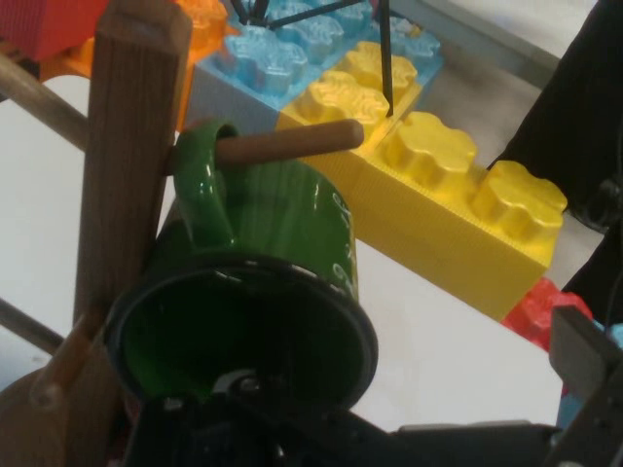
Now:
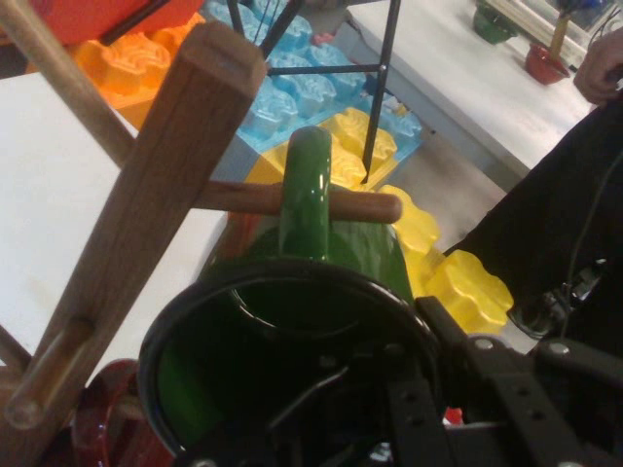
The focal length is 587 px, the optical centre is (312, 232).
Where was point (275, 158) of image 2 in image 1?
[295, 111]
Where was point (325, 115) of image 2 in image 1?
[337, 56]
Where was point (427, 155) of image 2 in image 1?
[459, 71]
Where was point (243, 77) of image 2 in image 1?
[163, 38]
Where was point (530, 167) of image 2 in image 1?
[559, 58]
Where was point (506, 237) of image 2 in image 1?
[548, 136]
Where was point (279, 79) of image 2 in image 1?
[283, 30]
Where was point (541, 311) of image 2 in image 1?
[609, 205]
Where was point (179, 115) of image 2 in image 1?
[116, 90]
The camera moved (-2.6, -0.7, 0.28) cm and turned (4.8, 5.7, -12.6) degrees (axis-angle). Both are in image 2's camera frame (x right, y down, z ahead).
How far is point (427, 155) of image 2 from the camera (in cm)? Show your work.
Match in image 1: (459, 71)
Lens distortion: small
With the camera's turn undone = (459, 71) rotated by (-4.8, -5.7, 12.6) degrees = (422, 153)
Parallax in x = 422 - 427 = -5 px, too small to triangulate
Depth by eye ~ 232.2 cm
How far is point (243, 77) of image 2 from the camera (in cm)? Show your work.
Match in image 1: (163, 38)
Lens distortion: small
With the camera's turn undone = (163, 38) rotated by (-4.8, -5.7, 12.6) degrees = (146, 53)
Parallax in x = 146 - 243 = -97 px
Pixels from centre = 146 - 312 = -166 px
Depth = (focal length * move right - pixels from centre * move ahead) / parallax = (587 * (-2.6) - (-166) * 0.28) / (-97) = (-1526.2 - (-46.48)) / (-97) = -1479.72 / (-97) = 15.3 cm
